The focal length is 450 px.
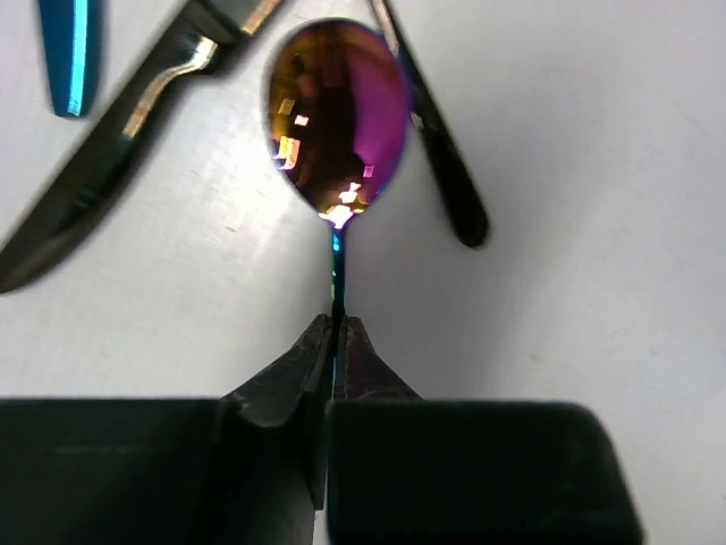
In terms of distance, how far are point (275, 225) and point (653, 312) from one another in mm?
129

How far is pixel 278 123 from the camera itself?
0.391ft

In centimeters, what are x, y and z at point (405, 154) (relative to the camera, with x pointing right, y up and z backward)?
(1.5, 3.7, -13.5)

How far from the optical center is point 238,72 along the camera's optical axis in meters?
0.128

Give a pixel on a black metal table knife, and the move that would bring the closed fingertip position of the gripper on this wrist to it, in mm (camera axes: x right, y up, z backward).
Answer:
(102,193), offset (-72, 42, 13)

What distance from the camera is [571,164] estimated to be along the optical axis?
0.443 feet

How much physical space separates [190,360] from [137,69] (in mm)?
92

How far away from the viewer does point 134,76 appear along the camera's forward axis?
12.5cm

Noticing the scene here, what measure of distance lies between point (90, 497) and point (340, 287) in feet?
0.381

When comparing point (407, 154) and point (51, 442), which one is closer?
point (51, 442)

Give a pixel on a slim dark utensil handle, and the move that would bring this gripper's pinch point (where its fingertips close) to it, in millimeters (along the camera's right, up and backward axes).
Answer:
(442, 159), offset (32, 52, 17)

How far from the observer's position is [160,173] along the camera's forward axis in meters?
0.137

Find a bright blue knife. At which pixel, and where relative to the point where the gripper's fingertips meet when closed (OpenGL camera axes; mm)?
(66, 51), offset (-76, 80, 25)

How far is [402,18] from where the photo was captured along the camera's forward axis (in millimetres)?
124

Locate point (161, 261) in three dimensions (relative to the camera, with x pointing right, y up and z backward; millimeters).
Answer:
(-63, 5, -144)

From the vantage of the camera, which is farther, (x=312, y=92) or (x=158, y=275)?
(x=158, y=275)

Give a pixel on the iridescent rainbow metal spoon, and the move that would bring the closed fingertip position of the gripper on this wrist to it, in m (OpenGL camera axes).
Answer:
[339,114], offset (0.001, 0.059, 0.034)

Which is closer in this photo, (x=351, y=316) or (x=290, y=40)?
(x=290, y=40)

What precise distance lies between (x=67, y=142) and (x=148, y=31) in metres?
0.042

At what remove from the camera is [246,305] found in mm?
148

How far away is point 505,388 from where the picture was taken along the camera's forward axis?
0.156 meters
